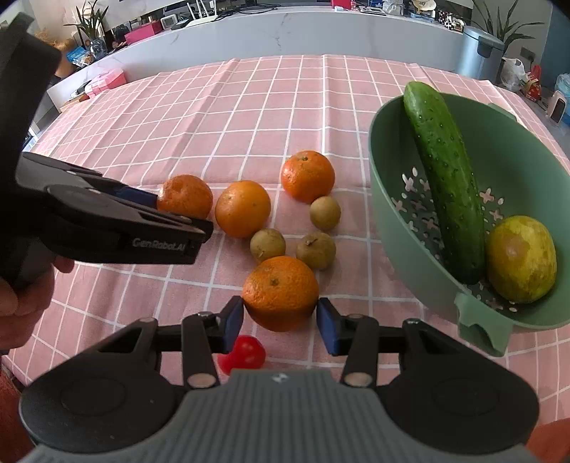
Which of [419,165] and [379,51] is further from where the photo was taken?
[379,51]

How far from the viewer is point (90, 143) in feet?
1.13

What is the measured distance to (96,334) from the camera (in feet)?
0.58

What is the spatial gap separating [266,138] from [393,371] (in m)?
0.25

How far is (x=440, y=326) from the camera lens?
0.16m

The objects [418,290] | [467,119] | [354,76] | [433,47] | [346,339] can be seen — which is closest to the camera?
[346,339]

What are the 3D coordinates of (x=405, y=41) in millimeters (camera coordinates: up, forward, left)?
(1164, 1118, -735)

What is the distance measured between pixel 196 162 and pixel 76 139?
336 millimetres

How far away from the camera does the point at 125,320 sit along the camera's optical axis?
0.597 feet

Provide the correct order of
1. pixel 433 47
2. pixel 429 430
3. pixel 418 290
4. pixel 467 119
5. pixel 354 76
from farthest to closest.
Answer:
1. pixel 433 47
2. pixel 354 76
3. pixel 467 119
4. pixel 418 290
5. pixel 429 430

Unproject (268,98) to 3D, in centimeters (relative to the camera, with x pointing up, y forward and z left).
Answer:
(19.0, 32.5, 1.6)

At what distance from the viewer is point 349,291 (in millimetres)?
179

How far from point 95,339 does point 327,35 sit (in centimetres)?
168.3

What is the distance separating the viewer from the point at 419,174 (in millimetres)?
219

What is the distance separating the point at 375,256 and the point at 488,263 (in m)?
0.09

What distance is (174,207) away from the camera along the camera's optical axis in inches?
7.65

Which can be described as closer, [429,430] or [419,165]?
[429,430]

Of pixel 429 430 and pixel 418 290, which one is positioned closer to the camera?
pixel 429 430

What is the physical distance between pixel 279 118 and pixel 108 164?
235 millimetres

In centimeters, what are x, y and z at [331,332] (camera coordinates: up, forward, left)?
(-3.7, 10.0, -2.0)

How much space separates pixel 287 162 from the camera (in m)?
0.21

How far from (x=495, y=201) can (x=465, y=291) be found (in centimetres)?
18.4

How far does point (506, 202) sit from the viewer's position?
0.19 meters
